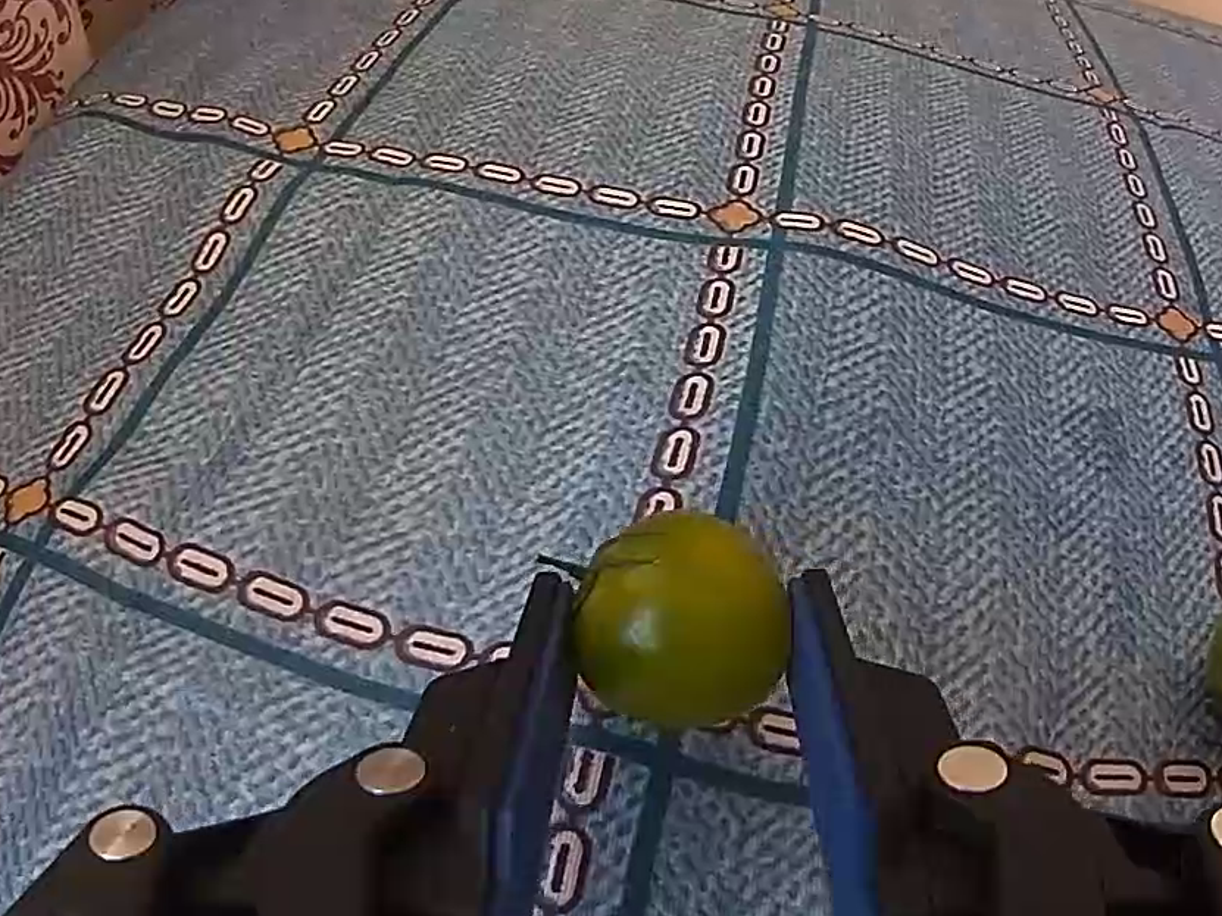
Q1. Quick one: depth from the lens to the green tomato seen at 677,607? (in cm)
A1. 10.8 centimetres

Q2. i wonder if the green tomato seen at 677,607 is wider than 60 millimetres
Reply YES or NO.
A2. NO

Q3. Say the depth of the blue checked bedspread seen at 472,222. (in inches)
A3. 8.6 inches

